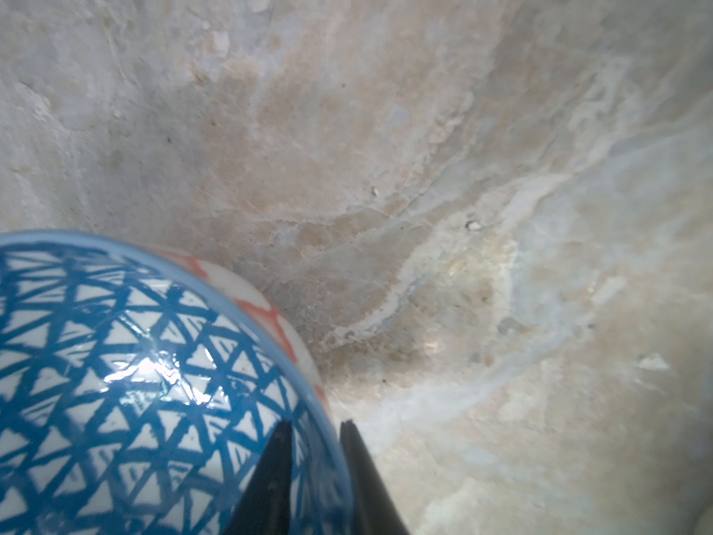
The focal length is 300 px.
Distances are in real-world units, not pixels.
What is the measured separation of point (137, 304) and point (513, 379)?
0.137m

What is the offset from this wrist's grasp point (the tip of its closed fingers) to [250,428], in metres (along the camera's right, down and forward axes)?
(-0.026, 0.007, 0.018)

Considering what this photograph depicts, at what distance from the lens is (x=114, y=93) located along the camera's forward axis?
93 millimetres

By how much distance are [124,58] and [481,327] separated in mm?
150

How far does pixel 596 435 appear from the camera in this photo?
124 mm

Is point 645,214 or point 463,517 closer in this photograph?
point 645,214

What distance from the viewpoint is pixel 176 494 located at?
0.346ft

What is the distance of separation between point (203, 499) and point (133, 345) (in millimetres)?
61

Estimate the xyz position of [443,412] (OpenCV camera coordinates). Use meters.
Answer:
(0.033, 0.053, 0.123)

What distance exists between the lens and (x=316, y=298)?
0.111 metres

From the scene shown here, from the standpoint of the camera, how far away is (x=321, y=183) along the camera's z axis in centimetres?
10.1

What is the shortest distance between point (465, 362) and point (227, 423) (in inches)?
3.71

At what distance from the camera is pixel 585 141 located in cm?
9.8

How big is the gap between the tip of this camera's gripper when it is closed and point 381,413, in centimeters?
3.9

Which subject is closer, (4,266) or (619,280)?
(4,266)

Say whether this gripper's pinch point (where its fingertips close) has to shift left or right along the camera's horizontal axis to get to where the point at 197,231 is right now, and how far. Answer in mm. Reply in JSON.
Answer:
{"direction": "left", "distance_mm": 45}

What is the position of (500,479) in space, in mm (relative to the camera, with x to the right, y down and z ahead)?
(57, 80, 130)

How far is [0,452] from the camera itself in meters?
0.077

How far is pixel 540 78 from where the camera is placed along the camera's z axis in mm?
94

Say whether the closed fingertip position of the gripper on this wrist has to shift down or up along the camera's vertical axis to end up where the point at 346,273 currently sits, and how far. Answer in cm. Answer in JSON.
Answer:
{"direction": "up", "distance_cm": 4.9}

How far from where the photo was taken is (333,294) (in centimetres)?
11.1

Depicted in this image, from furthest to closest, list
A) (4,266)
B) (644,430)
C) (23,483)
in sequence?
1. (644,430)
2. (23,483)
3. (4,266)

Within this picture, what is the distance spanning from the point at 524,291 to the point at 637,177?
4.2 cm

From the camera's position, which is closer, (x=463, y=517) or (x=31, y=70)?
(x=31, y=70)

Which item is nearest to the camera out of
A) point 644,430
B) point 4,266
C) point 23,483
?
point 4,266

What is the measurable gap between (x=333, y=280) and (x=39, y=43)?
0.421 ft

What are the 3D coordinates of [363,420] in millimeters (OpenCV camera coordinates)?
(2, 59, 125)
